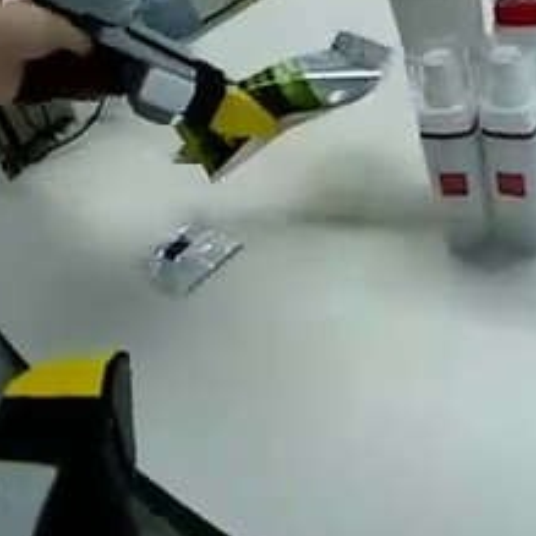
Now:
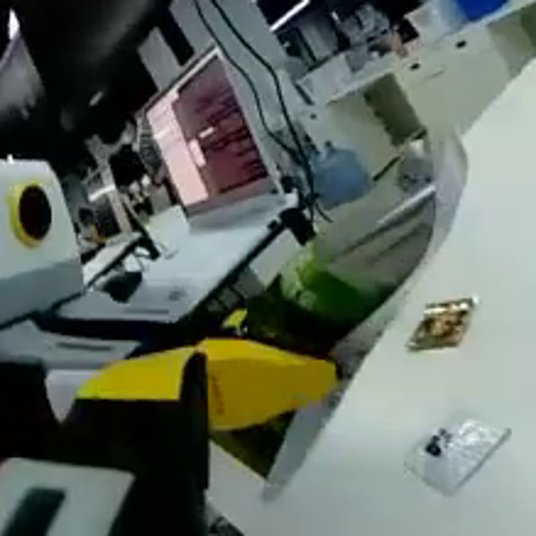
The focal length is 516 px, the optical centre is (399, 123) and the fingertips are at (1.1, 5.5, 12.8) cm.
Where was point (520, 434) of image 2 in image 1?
[251, 251]
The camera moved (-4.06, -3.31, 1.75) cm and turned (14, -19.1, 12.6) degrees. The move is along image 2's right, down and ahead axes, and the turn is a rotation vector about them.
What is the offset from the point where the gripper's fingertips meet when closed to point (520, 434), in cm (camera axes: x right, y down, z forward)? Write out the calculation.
In image 1: (251, 251)
Lens distortion: too large to triangulate
Depth ≈ 29.0 cm
Right of the camera ≈ 8.0 cm
Down from the camera ≈ 20.7 cm
Offset = (right, down, depth) − fingertips = (8.0, 20.7, 29.0) − (1.1, 5.5, 12.8) = (6.9, 15.2, 16.2) cm
Between the fingers? no
